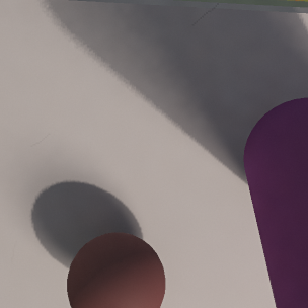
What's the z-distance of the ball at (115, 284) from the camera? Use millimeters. Roughly 204 mm.
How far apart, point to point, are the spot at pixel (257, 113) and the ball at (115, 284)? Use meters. Roughly 0.087 m.
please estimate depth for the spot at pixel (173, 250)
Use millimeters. Roughly 242 mm.
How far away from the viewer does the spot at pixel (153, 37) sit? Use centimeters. Roughly 20.6 cm.
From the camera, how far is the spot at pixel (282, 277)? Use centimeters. Roughly 13.8 cm.
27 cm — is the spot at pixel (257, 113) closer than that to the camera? Yep.
